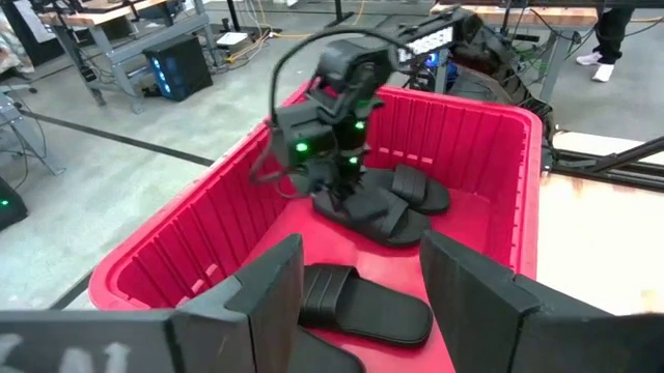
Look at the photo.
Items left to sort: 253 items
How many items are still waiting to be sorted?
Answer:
There are 253 items left to sort.
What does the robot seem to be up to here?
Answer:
Handling sandals in a container
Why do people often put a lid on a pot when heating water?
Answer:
A lid traps heat, so the water comes to a boil faster.
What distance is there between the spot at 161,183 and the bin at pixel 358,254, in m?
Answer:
about 2.12 m
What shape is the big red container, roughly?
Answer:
Rectangular with rounded corners
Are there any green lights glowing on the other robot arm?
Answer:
Yes, there are
